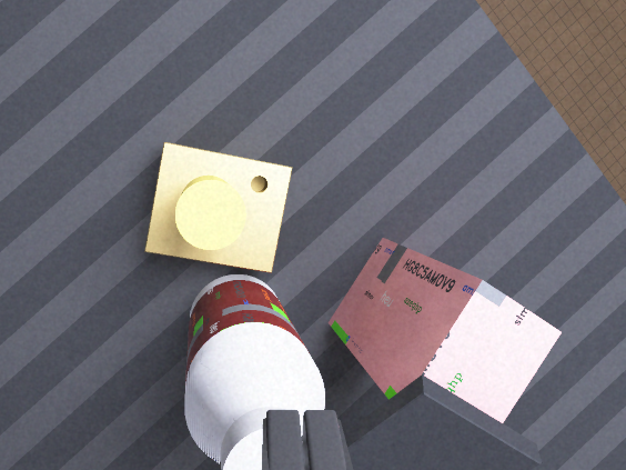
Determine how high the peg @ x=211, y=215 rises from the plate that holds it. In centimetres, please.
6.1
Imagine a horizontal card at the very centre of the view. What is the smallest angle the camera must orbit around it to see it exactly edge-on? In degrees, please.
75
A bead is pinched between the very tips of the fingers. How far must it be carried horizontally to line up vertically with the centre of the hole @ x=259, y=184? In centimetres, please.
4.5
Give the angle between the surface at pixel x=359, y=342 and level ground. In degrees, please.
90
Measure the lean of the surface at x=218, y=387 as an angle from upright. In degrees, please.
24
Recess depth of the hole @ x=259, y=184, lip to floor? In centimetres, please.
1.3
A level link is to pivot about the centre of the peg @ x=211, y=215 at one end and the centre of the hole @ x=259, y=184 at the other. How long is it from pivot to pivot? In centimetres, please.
2.8
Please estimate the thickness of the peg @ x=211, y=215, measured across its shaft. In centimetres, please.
2.8
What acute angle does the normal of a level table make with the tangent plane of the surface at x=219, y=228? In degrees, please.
90
